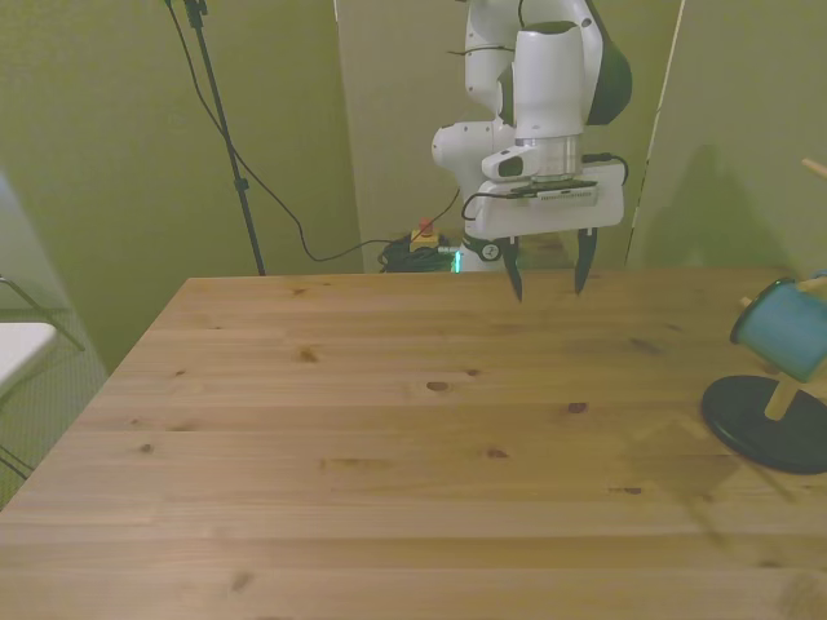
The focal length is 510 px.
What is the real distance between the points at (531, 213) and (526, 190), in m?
0.033
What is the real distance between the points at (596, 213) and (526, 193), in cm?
10.1
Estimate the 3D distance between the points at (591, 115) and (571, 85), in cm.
11.1
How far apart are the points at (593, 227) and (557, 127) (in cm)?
15.3
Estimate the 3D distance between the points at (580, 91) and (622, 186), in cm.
13.8
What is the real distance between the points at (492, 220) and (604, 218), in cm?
15.1
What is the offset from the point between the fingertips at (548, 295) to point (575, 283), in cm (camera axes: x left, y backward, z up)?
-3.9, 0.2, 1.7
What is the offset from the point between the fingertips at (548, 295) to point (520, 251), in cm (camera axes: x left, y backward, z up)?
4.9, 3.7, 6.0
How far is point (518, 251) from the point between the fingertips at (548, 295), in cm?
8.7
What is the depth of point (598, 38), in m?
0.712
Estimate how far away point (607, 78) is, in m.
0.669
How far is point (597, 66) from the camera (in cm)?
67.2
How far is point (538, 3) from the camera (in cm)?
76.4
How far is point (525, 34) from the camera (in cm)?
60.3
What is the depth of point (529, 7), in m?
0.773
